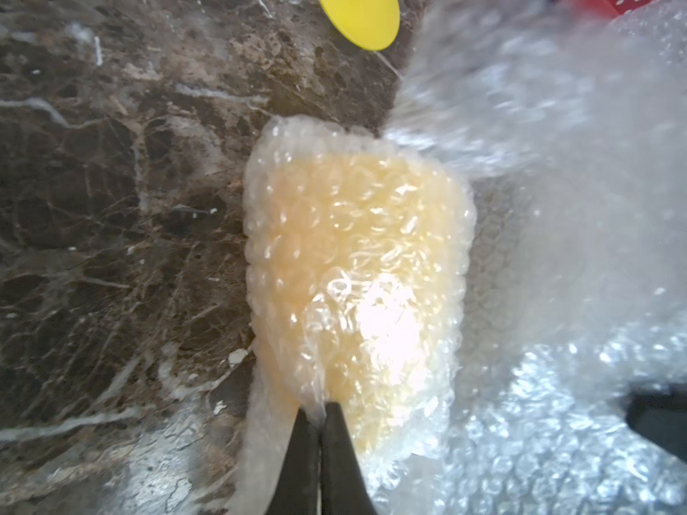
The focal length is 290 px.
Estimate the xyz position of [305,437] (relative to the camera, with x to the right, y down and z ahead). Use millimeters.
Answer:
(-11, 45, 77)

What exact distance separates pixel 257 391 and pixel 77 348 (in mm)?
79

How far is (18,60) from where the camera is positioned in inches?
4.05

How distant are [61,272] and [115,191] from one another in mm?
38

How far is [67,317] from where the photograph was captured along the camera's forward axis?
10.5 centimetres

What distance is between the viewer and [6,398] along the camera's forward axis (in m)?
0.09

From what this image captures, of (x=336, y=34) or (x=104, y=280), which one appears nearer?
(x=104, y=280)

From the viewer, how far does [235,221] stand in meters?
0.14

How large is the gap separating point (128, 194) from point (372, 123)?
0.15 metres

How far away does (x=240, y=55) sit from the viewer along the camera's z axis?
0.506 ft

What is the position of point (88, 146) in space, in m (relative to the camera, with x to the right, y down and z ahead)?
(-0.109, -0.044, 0.113)

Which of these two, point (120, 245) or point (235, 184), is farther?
point (235, 184)

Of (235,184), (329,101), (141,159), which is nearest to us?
(141,159)

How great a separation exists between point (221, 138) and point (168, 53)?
0.144 ft

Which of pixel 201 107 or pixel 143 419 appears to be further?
pixel 201 107

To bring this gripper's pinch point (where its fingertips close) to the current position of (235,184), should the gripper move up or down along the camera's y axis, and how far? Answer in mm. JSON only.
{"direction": "up", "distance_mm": 86}

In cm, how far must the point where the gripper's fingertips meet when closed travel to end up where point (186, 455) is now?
7.7

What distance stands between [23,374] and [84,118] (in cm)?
9.9

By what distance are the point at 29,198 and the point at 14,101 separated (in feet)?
0.12

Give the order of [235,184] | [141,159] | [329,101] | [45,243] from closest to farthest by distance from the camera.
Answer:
[45,243] < [141,159] < [235,184] < [329,101]

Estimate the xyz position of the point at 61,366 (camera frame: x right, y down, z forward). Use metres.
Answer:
(-0.111, 0.040, 0.103)

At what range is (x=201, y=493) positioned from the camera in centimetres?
12.7

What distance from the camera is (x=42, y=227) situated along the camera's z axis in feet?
0.34

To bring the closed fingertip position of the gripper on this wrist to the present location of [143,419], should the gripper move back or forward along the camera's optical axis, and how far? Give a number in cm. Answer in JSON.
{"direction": "forward", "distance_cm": 2.2}

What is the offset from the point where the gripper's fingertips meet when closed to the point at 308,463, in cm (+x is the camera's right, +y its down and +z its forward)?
(0.0, -0.4, -2.6)

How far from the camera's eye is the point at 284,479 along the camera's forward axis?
0.06 m

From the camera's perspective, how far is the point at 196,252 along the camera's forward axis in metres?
0.13
